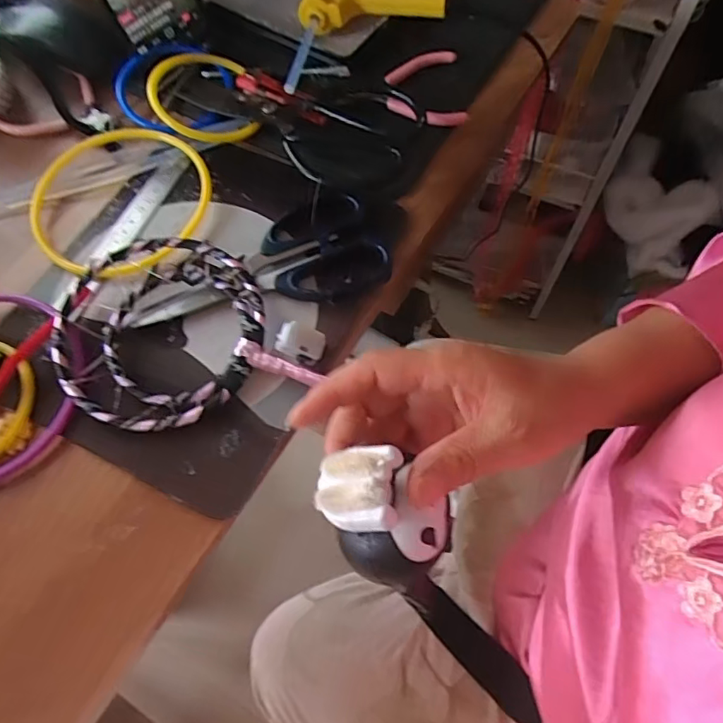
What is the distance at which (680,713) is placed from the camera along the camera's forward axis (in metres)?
0.206

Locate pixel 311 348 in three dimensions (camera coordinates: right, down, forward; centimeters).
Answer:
(-3.1, -0.8, 33.4)

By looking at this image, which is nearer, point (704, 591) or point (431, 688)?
point (704, 591)

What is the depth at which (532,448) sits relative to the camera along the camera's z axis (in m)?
0.237

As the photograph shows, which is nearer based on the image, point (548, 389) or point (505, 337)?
point (548, 389)

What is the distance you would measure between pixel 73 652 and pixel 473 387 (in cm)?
24.3

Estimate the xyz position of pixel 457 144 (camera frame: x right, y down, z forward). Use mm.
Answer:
(74, -168, 422)

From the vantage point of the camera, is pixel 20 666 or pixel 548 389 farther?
pixel 20 666

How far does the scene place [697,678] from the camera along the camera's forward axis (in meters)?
0.205

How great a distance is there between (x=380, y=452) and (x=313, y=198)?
227 mm

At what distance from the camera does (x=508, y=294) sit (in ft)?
3.709

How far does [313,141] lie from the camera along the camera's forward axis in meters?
0.407

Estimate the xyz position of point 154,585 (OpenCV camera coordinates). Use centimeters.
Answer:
(-11.1, 12.0, 29.2)

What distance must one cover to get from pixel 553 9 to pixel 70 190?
440mm

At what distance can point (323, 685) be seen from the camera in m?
0.463

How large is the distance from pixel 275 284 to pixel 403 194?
0.121m

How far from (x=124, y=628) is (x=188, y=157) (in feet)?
1.043

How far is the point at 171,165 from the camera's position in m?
0.416

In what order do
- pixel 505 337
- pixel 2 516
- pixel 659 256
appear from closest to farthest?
1. pixel 2 516
2. pixel 659 256
3. pixel 505 337

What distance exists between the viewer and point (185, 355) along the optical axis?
349 millimetres

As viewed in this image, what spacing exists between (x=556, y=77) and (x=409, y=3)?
0.405 meters

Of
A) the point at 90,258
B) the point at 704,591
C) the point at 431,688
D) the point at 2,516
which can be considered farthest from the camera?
the point at 431,688

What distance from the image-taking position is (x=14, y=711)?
266 millimetres
